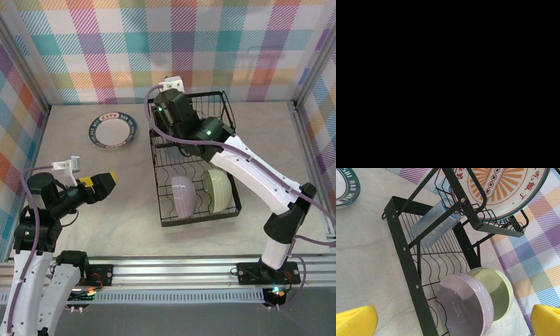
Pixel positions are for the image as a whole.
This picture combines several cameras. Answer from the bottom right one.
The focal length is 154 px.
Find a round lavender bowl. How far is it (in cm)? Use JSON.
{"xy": [464, 311], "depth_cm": 38.4}
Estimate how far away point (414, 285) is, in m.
0.340
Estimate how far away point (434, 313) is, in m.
0.404
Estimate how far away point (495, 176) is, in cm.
30.4
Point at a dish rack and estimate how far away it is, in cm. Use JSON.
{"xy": [409, 262], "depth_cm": 34.8}
